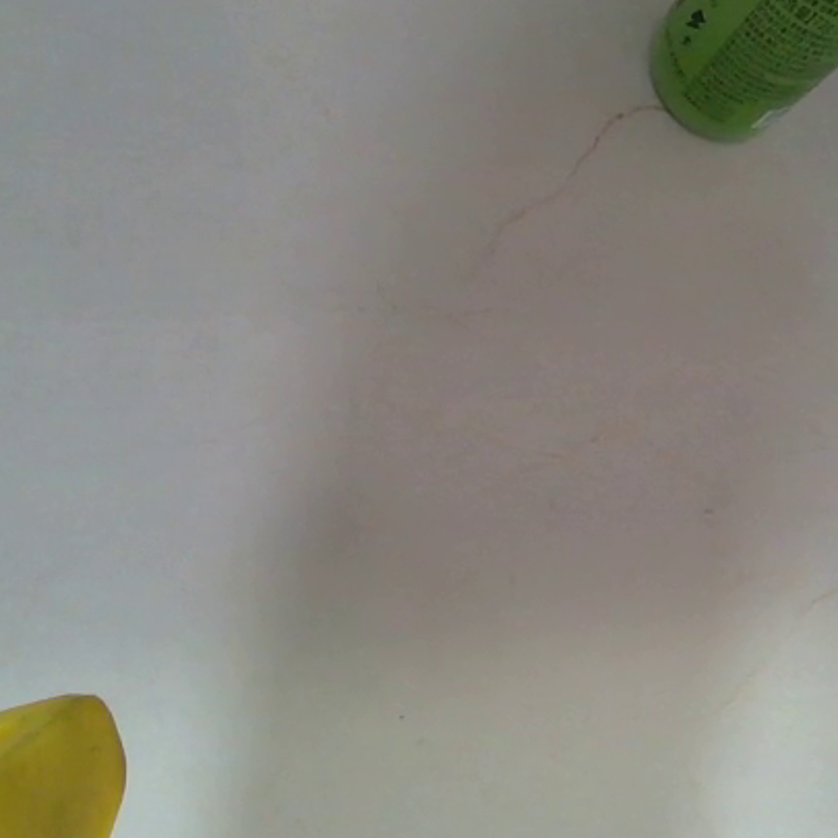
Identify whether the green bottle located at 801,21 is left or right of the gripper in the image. The green bottle located at 801,21 lies to the gripper's right.
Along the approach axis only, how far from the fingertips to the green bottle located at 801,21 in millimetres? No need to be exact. The along-axis distance from the fingertips to the green bottle located at 801,21 works out to 161 mm.
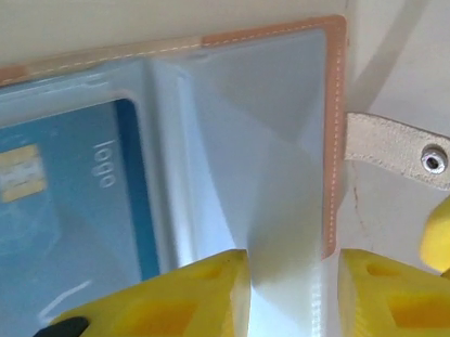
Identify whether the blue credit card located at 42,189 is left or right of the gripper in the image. The blue credit card located at 42,189 lies to the gripper's left.
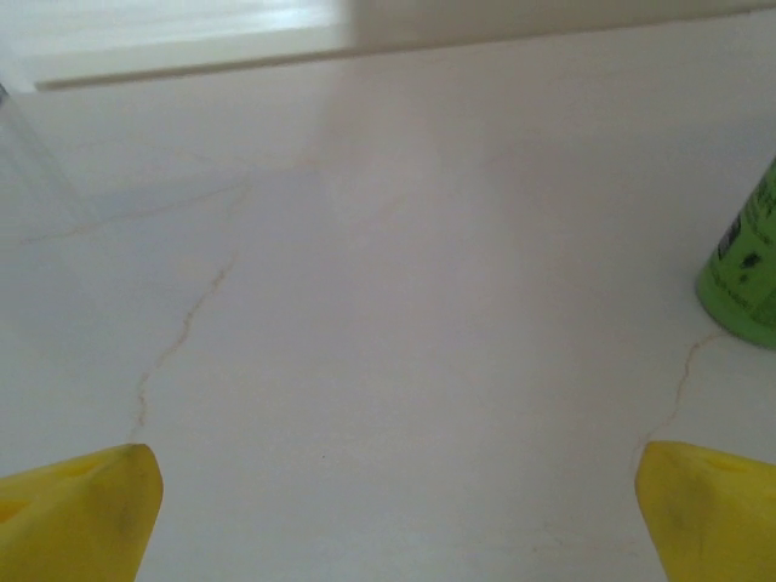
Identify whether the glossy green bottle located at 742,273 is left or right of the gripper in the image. The glossy green bottle located at 742,273 lies to the gripper's right.
